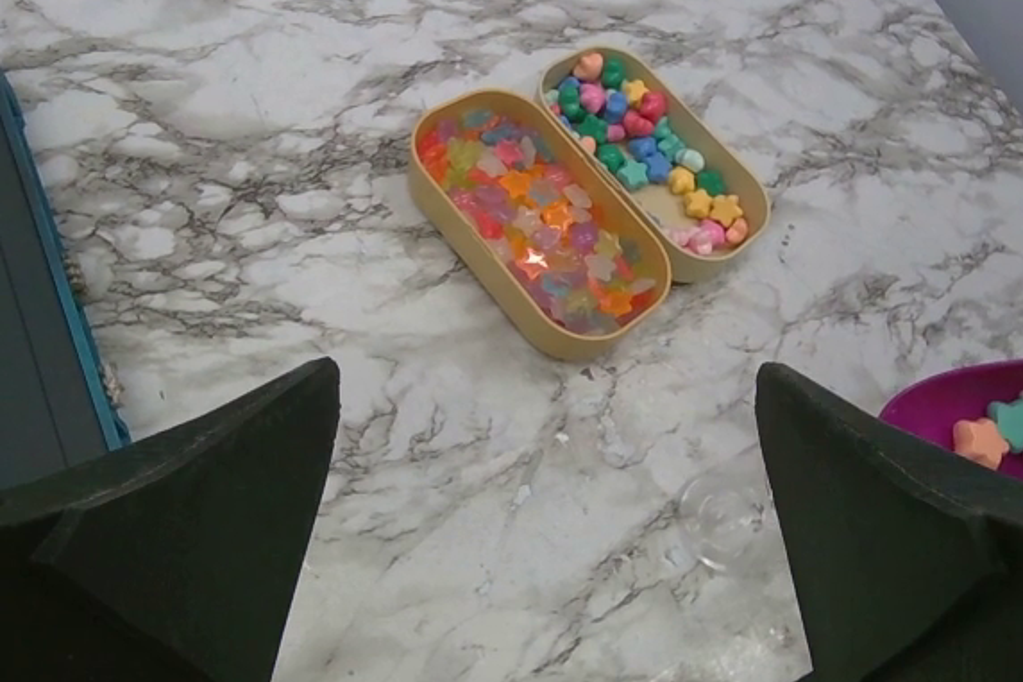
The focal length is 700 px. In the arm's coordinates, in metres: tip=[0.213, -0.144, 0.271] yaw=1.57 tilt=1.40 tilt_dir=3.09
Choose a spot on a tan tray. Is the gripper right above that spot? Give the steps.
Tan tray: at (424, 172)
Going straight down, the gripper lands at: (417, 562)
Offset right in the picture ≈ -0.024 m
Offset up in the picture ≈ 0.216 m
Picture right, in the arm's axes = (cos(yaw), sin(yaw)) = (cos(1.57), sin(1.57)) = (0.001, 1.000)
Picture up, in the arm's axes = (-sin(yaw), cos(yaw)) = (-1.000, 0.001)
Move = offset right × picture right + offset up × picture up = -0.024 × (0.001, 1.000) + 0.216 × (-1.000, 0.001) = (-0.216, -0.024) m
Goal = tip + move = (0.213, -0.144) + (-0.216, -0.024) = (-0.003, -0.168) m
Length of the move = √((-0.216)² + (-0.024)²) = 0.217 m
Lined up (within 0.02 m)? 0.217 ≥ 0.02, so no
